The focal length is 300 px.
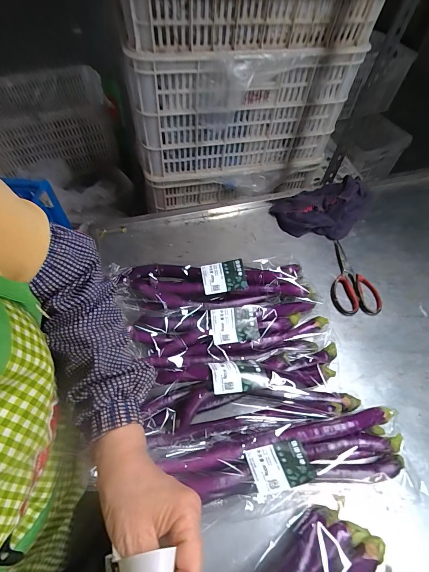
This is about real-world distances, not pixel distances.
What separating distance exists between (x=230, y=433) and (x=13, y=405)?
0.314 meters

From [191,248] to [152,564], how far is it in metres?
0.552

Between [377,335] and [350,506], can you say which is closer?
[350,506]

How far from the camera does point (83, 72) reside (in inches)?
58.32

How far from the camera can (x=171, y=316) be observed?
529 millimetres

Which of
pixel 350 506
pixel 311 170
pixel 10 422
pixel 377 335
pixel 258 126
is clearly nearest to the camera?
pixel 10 422

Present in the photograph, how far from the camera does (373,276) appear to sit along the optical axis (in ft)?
2.154

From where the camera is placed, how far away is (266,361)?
1.600 feet

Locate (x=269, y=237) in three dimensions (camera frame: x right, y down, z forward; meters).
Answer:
(0.133, -0.117, 0.713)

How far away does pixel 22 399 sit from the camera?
217mm

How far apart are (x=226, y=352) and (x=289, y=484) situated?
20.7cm

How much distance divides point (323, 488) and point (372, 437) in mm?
103

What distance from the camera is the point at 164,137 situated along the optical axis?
31.83 inches

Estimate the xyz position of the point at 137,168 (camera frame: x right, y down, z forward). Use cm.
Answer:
(-42.6, -65.0, 165.3)

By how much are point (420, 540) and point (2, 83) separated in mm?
2186

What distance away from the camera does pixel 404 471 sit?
1.465 feet

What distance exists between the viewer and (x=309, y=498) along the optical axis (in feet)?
1.395

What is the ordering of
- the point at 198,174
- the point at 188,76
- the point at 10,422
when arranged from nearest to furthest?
the point at 10,422 < the point at 188,76 < the point at 198,174

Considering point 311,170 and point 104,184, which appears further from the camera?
point 104,184

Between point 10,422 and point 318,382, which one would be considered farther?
point 318,382

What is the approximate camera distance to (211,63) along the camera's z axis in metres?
0.653

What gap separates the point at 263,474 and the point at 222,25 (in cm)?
80.8

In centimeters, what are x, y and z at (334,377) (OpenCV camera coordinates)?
(20.2, 15.3, 50.2)
